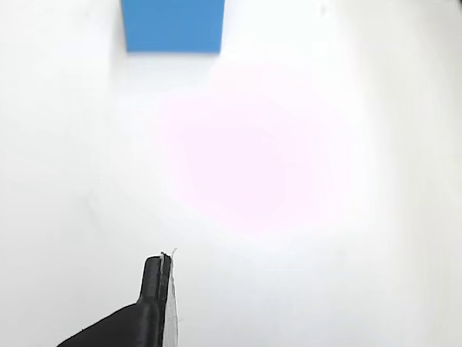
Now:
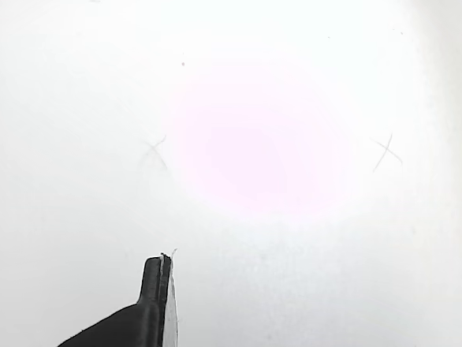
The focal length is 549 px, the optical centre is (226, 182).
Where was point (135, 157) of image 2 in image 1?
[66, 206]
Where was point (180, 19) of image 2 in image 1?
[99, 65]
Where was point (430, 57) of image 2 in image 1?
[353, 68]
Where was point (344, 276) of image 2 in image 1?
[275, 300]
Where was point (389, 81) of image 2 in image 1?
[309, 100]
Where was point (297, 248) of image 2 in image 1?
[226, 278]
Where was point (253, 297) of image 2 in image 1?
[187, 329]
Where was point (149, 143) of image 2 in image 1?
[77, 191]
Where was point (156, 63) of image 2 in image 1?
[79, 112]
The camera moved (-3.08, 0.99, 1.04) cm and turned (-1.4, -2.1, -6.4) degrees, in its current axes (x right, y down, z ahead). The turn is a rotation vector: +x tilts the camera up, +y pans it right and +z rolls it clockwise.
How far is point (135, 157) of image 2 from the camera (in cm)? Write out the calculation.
Same point in image 1: (66, 206)
Lens distortion: too large to triangulate
Depth ~ 28.2 cm
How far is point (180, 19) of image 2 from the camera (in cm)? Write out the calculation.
Same point in image 1: (99, 65)
Lens distortion: too large to triangulate
Depth ~ 31.9 cm
